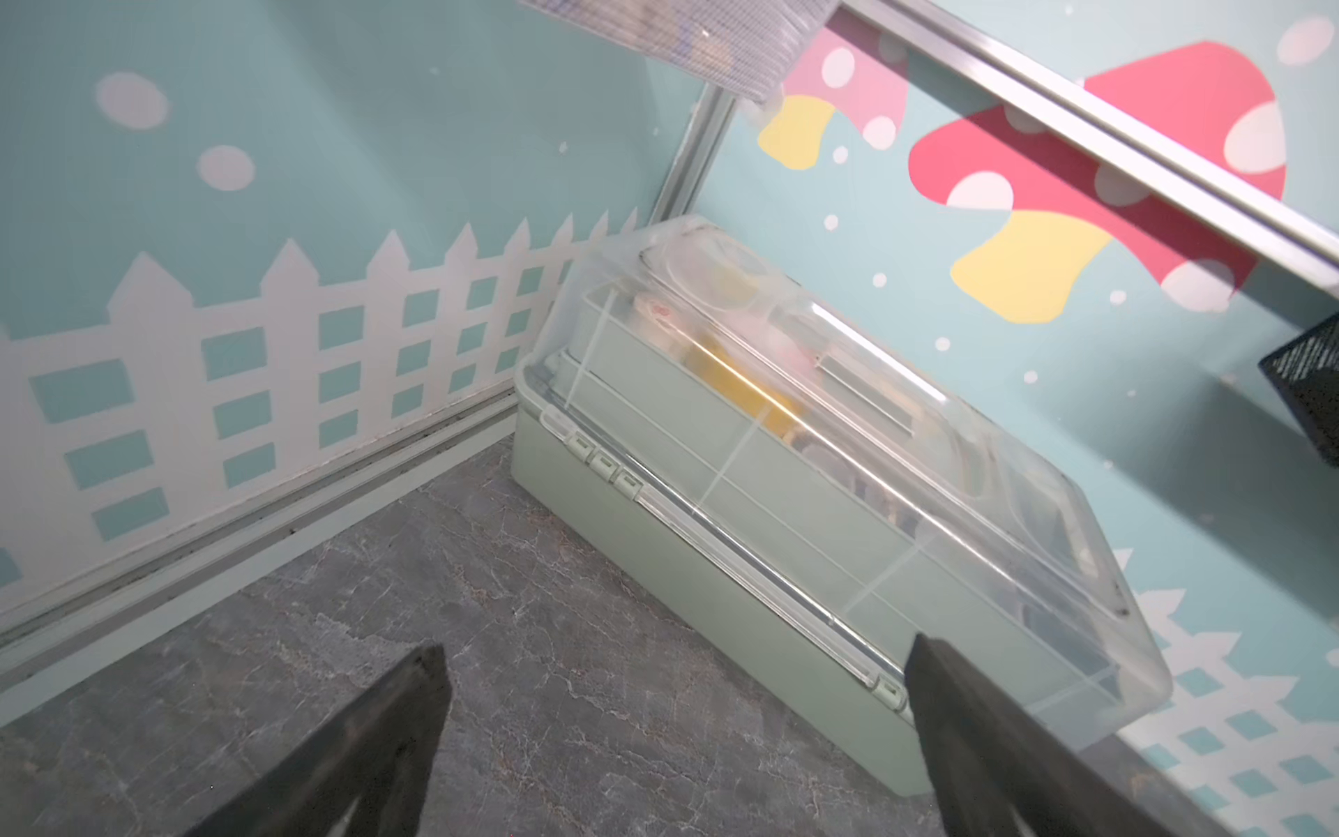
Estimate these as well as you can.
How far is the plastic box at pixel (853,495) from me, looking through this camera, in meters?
The depth is 0.257 m.
